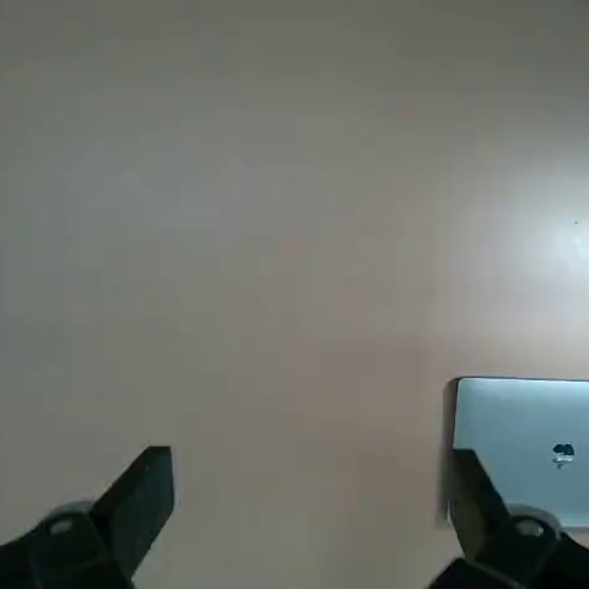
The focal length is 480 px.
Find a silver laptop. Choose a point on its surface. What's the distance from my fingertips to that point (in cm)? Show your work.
Where the fingertips would meet: pixel (314, 455), depth: about 15.6 cm
Silver laptop: pixel (578, 450), depth: about 64.3 cm
Forward = object depth - fingertip depth = 64.3 - 15.6 = 48.7 cm
Right of the fingertips: about 33.3 cm
Down from the fingertips: about 15.3 cm
Distance = sqrt(forward^2 + right^2 + down^2) = sqrt(48.7^2 + 33.3^2 + 15.3^2) = 60.9 cm
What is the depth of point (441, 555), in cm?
67.5
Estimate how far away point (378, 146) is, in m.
0.605
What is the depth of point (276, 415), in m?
0.650
